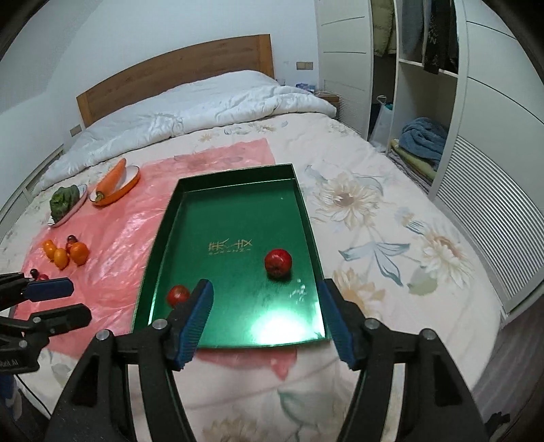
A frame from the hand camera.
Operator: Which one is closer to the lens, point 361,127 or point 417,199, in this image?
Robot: Point 417,199
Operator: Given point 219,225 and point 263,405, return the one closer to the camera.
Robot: Point 263,405
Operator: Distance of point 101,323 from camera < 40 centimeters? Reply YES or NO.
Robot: YES
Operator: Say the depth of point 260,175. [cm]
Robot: 38.0 centimeters
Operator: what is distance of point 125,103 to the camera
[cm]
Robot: 127.6 centimeters
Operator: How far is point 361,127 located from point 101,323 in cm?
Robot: 170.6 centimeters
